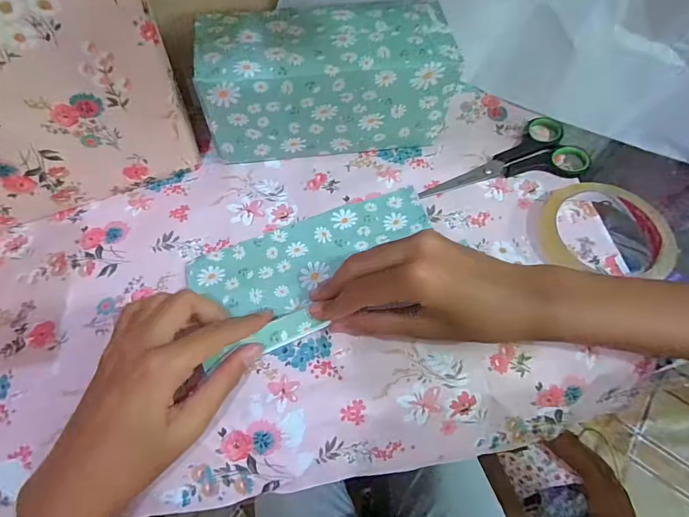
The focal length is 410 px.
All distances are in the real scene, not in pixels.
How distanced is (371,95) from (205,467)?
0.912 ft

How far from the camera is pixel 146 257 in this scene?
11.63 inches

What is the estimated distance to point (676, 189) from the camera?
0.480 metres

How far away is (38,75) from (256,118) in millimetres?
135

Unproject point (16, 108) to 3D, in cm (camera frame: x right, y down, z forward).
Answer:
(-19.8, -9.1, 23.4)

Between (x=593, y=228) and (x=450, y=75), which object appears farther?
(x=593, y=228)

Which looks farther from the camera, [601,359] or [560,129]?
[560,129]

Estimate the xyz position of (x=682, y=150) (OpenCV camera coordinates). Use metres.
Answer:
(0.282, -0.091, 0.358)

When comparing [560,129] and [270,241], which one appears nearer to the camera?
[270,241]

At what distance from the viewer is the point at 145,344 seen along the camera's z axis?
8.54 inches

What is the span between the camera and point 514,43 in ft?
1.207

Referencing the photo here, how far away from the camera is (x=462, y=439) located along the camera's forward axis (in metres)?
0.280

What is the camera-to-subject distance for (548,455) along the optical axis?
899mm

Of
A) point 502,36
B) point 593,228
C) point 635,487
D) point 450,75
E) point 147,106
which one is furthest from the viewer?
point 635,487

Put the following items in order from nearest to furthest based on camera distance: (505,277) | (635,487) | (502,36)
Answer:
1. (505,277)
2. (502,36)
3. (635,487)

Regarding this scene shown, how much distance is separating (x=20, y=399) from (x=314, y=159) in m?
0.270

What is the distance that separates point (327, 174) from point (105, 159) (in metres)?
0.171

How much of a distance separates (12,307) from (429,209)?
1.031ft

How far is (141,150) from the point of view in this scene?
0.300 m

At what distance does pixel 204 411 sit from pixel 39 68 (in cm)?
21.8

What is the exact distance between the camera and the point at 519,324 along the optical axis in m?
0.240

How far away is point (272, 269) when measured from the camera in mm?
298

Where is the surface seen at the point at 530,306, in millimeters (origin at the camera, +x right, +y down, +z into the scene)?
(105, 27, 241)
